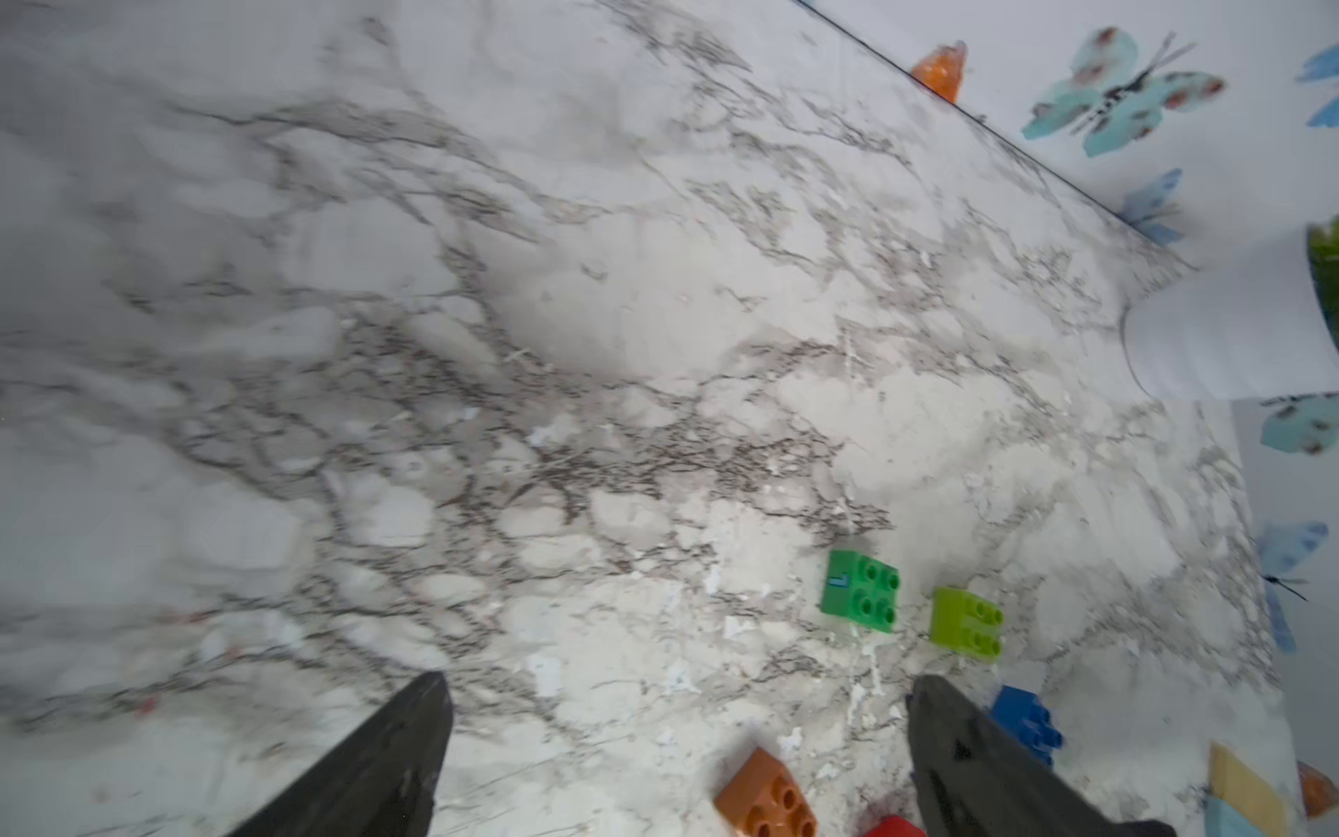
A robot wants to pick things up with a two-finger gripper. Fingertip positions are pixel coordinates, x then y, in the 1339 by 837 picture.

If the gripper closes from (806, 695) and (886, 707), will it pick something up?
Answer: No

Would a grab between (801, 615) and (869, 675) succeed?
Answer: No

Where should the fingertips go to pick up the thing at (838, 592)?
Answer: [[847, 644], [856, 536]]

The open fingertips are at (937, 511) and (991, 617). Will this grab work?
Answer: No

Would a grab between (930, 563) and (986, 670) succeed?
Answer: Yes

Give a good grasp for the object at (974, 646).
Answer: [[932, 552], [979, 689]]

